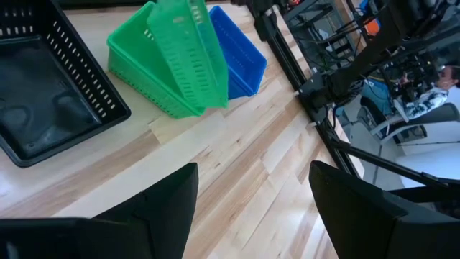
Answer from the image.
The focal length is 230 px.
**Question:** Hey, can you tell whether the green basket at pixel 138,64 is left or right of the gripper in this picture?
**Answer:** left

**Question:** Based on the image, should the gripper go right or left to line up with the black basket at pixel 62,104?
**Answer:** left

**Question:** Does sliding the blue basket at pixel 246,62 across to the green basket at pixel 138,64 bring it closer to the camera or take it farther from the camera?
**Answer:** closer

